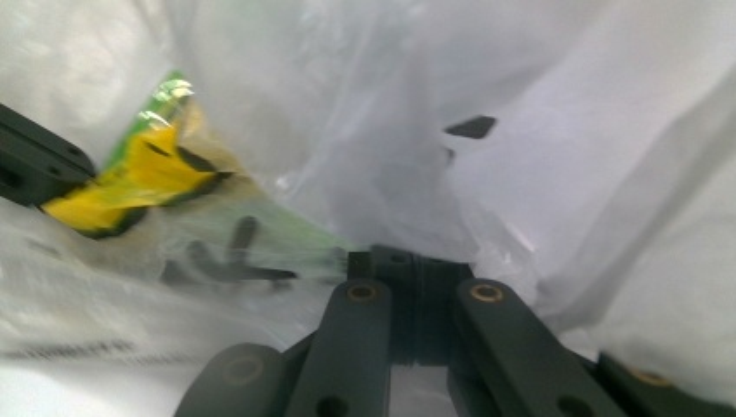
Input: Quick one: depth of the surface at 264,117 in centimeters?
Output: 14.7 cm
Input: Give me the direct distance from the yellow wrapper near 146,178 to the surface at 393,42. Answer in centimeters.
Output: 10.2 cm
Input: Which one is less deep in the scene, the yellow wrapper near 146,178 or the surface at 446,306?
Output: The surface at 446,306
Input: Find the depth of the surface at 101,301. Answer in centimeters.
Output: 11.0 cm
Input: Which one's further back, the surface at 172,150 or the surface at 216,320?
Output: The surface at 172,150
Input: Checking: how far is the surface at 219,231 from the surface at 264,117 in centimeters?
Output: 4.9 cm
